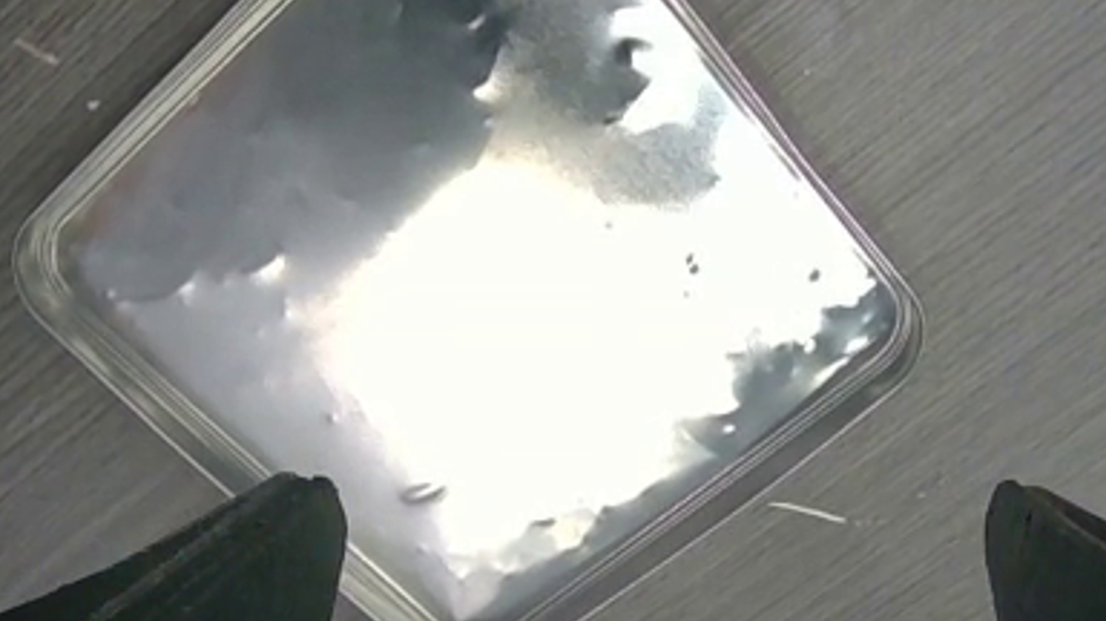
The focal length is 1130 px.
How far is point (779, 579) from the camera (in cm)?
35.1
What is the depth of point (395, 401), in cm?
32.2
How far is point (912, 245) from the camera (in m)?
0.31
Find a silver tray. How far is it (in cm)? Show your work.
Location: (458, 237)
Edges: (233, 12), (706, 525)
Apparent span = sqrt((706 - 233)**2 + (525 - 12)**2) = 698 px
Actual span ~ 19.1 cm
Depth = focal length * actual span / apparent span = 1130 * 19.1 / 698 = 30.9 cm
